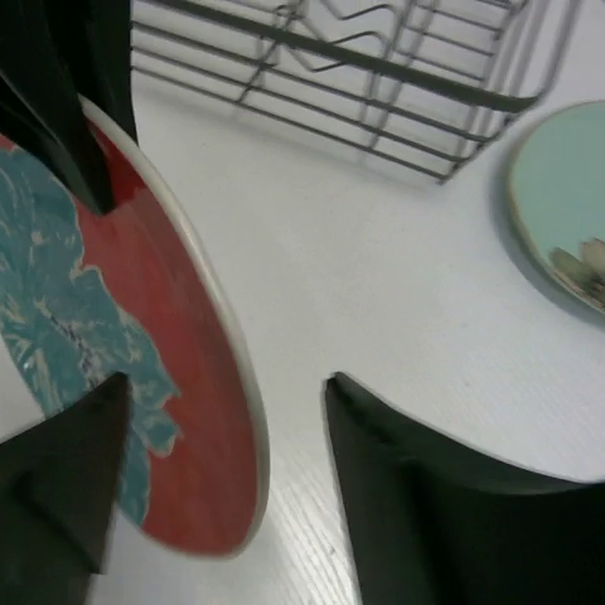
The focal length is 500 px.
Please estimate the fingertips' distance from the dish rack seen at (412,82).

About 256 millimetres.

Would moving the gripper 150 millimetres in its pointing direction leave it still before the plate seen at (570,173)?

Yes.

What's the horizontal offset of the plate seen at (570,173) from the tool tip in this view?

265 millimetres to the right.

